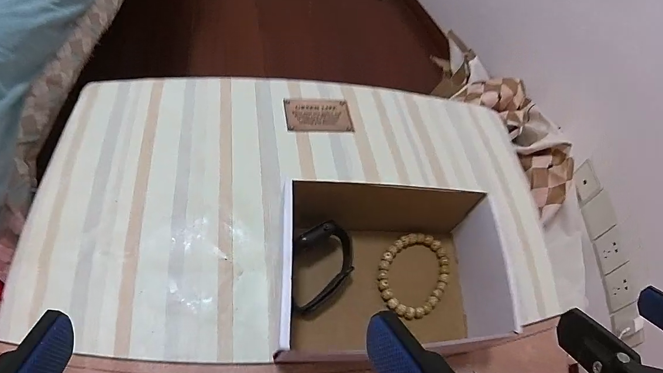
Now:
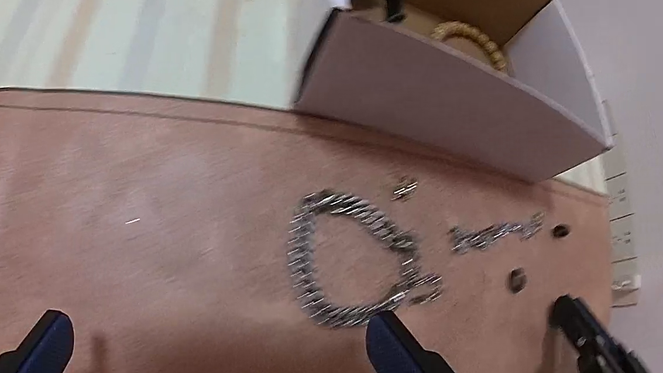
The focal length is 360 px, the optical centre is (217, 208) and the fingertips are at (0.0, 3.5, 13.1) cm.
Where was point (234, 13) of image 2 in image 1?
[231, 290]
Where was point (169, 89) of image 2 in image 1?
[195, 358]
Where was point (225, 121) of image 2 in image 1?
out of view
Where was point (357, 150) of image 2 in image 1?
out of view
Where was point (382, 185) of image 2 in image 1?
out of view
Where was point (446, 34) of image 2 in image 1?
[394, 254]
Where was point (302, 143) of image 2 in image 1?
out of view
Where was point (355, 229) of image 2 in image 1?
out of view
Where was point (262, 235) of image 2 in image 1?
out of view
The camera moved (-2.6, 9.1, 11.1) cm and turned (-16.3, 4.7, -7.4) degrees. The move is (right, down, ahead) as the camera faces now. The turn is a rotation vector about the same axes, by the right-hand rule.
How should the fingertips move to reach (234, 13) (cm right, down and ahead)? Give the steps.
In image 1: (231, 290)
Lens distortion: too large to triangulate
Depth ≈ 18.2 cm
Right of the camera ≈ 1.0 cm
Down from the camera ≈ -11.0 cm
From the fingertips = (right, down, depth) - fingertips = (1.0, -11.0, 18.2) - (0.0, 3.5, 13.1) = (1.0, -14.5, 5.1) cm
Is that point where the fingertips would close? no
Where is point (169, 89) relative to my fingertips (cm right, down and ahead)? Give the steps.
In image 1: (195, 358)
Lens distortion: too large to triangulate
Depth ≈ 16.7 cm
Right of the camera ≈ -2.3 cm
Down from the camera ≈ -5.8 cm
From the fingertips = (right, down, depth) - fingertips = (-2.3, -5.8, 16.7) - (0.0, 3.5, 13.1) = (-2.3, -9.3, 3.6) cm
Is that point where the fingertips would close? no
